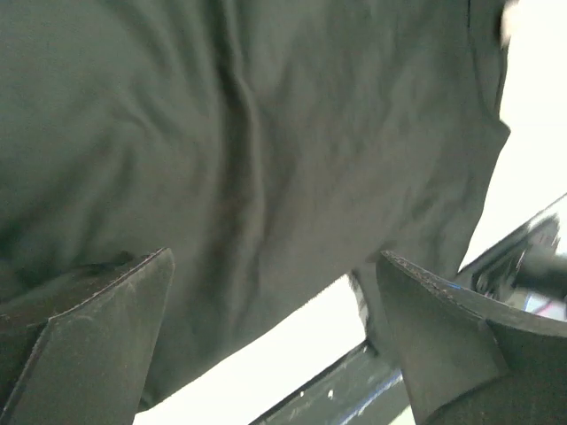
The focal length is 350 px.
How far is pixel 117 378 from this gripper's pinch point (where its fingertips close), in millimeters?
73

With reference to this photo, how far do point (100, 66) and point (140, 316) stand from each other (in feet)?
0.422

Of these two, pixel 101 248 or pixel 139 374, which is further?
pixel 101 248

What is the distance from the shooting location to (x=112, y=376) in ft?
0.319

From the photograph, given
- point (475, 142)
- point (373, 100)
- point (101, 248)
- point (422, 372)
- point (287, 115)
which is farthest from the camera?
point (475, 142)

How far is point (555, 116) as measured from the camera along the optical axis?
0.432 metres

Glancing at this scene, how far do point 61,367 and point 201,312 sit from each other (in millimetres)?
157

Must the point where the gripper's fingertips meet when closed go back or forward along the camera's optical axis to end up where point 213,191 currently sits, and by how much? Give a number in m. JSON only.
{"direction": "forward", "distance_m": 0.067}

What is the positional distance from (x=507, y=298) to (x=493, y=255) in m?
0.083

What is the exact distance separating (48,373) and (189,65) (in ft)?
0.554

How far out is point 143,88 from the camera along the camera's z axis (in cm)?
18.4

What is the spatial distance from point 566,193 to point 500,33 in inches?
11.71

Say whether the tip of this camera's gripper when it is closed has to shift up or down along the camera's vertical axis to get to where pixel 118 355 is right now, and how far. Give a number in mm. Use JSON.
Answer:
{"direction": "down", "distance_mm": 23}

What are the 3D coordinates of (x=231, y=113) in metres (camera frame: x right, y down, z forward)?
(-0.027, -0.062, 0.212)

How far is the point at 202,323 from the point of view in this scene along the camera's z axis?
0.230 meters

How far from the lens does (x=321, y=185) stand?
258 millimetres

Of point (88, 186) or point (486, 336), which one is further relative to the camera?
point (88, 186)

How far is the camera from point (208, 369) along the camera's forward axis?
24.2 centimetres

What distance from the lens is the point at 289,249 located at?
0.256 m

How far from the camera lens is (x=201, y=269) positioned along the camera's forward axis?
0.730ft

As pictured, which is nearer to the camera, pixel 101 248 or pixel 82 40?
pixel 82 40

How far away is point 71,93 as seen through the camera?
0.168 meters

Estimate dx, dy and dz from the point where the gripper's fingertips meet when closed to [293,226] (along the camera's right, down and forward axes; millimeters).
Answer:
(14, -10, 104)

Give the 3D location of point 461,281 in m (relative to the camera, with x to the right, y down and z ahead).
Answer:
(0.212, 0.075, 0.396)

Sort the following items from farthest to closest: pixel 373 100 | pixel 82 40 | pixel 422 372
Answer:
pixel 373 100 > pixel 82 40 > pixel 422 372

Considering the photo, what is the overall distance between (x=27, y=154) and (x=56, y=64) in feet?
0.148

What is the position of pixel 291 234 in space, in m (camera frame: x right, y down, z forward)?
(0.011, 0.013, 0.254)
